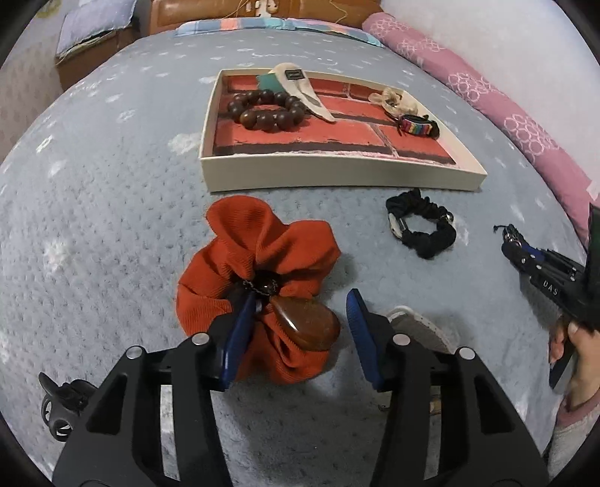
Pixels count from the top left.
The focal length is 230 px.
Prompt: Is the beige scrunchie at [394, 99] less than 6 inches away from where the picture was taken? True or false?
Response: False.

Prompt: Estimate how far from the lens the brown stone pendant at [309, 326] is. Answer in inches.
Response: 4.2 inches.

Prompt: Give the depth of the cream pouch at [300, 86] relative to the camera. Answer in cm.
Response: 27.0 centimetres.

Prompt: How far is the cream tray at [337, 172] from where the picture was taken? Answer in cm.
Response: 18.3 centimetres.

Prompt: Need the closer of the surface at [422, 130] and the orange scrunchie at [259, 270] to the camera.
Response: The orange scrunchie at [259, 270].

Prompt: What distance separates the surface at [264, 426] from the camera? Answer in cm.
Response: 9.5 centimetres.

